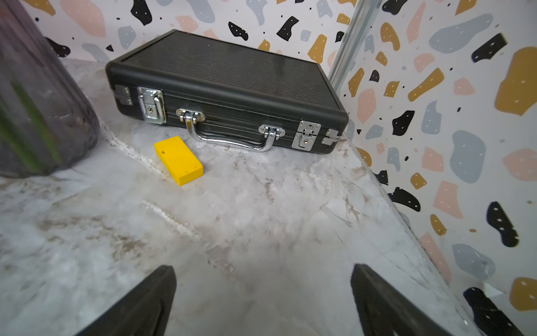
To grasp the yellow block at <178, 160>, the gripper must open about 3.2 cm.
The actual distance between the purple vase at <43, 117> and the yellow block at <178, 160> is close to 10.7 cm.
